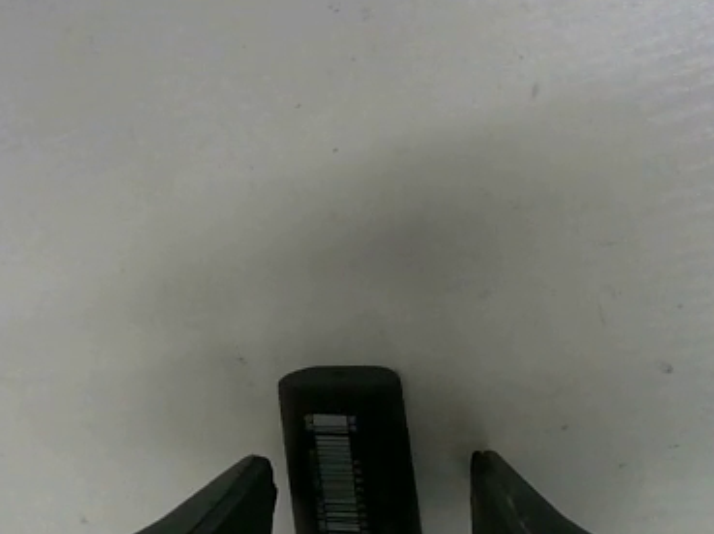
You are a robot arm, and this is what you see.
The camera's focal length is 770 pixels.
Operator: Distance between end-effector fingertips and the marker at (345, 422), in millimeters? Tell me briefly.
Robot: The marker at (345, 422) sits 18 millimeters from the gripper's fingertips.
